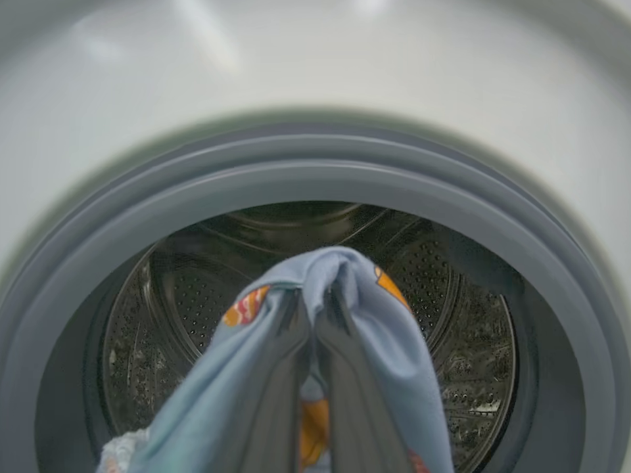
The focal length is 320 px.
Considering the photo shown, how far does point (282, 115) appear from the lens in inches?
4.13

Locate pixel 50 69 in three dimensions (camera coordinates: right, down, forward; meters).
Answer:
(-0.085, -0.054, 0.099)

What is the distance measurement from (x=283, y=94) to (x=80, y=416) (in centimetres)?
19.6

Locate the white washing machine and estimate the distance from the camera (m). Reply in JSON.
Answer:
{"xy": [323, 79], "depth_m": 0.103}

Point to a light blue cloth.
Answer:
(391, 331)

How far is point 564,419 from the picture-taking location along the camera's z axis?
0.171 m

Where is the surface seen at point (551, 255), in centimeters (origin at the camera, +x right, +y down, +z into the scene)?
(8.7, 0.7, 11.6)

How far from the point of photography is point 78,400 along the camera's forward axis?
16.7cm

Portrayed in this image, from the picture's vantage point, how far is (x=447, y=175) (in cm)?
11.1

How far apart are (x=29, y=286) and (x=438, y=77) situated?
0.162 m

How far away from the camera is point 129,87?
102 mm

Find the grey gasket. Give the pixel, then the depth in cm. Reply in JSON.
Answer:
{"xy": [309, 177], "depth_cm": 10.9}

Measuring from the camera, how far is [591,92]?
0.111 meters

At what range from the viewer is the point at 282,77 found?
102 mm

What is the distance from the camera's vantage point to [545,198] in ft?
0.375

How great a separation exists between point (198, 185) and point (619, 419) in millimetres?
206
